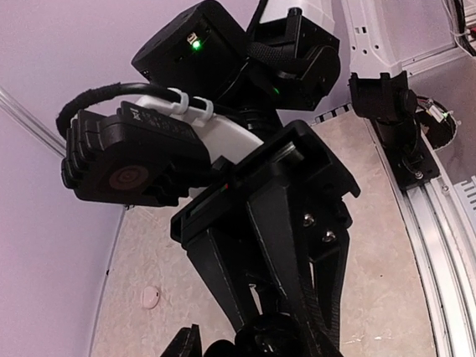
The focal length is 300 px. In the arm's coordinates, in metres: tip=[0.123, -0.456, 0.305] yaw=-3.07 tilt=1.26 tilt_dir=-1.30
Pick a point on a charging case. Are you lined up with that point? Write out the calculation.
Charging case: pixel (271, 347)
Going straight down, the gripper lands at: (258, 342)
Error right in the image ≈ 0.004 m
Error up in the image ≈ -0.002 m
Image right, in the arm's axes = (cos(yaw), sin(yaw)) = (cos(-3.07), sin(-3.07)) = (-0.997, -0.072)
Image up, in the arm's axes = (-sin(yaw), cos(yaw)) = (0.072, -0.997)
Move = error right · image right + error up · image up = 0.004 · (-0.997, -0.072) + (-0.002) · (0.072, -0.997) = (-0.004, 0.002) m
Goal = tip + move = (0.123, -0.456) + (-0.004, 0.002) = (0.119, -0.454) m
Length of the move = √((-0.004)² + 0.002²) = 0.004 m
Lined up (within 0.02 m)? 0.004 < 0.02, so yes
